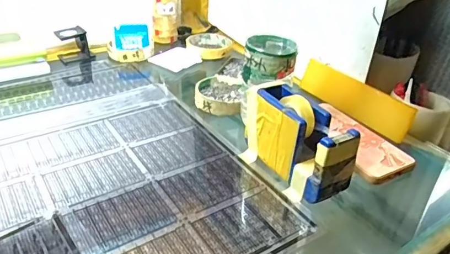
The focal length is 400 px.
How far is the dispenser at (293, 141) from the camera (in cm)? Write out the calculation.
Edges: (246, 98), (354, 170)
Real size ≈ 14.2 cm
Size in the image = √((354 - 246)² + (170 - 98)²) = 130 px
Depth = focal length × real size / size in the image = 400 × 14.2 / 130 = 43.7 cm
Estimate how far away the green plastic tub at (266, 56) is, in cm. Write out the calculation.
Edges: (244, 54), (297, 54)
Real size ≈ 6.6 cm
Size in the image = 297 - 244 = 53 px
Depth = focal length × real size / size in the image = 400 × 6.6 / 53 = 49.8 cm
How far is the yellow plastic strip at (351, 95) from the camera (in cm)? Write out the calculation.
Edges: (303, 74), (409, 128)
Real size ≈ 17.3 cm
Size in the image = √((409 - 303)² + (128 - 74)²) = 119 px
Depth = focal length × real size / size in the image = 400 × 17.3 / 119 = 58.2 cm
